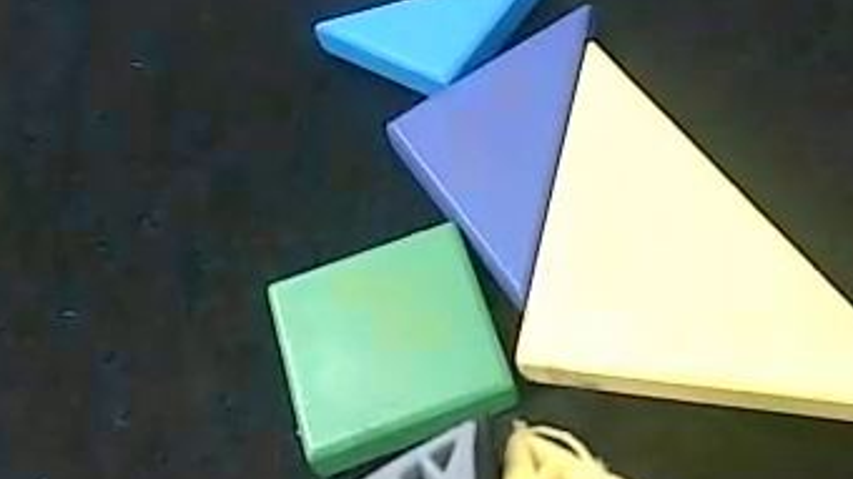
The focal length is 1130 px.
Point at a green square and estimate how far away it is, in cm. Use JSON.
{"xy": [392, 377], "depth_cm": 17.9}
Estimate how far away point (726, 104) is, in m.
0.20
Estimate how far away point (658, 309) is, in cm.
17.8
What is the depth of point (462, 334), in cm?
18.0
